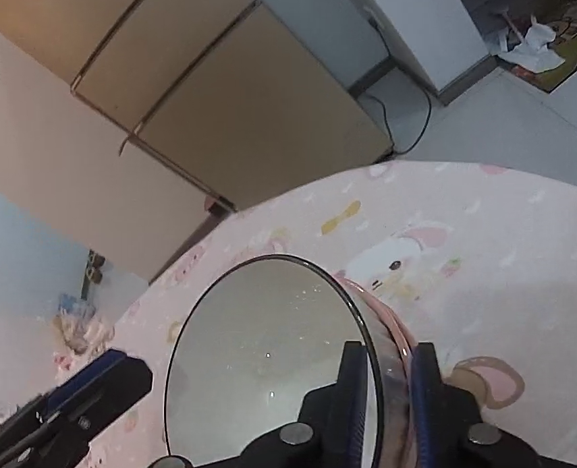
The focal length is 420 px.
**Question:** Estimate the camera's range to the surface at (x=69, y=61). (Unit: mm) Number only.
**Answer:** 968

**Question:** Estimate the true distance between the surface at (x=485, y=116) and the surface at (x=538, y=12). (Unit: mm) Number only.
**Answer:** 589

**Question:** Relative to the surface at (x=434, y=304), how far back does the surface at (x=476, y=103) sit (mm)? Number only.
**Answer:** 1028

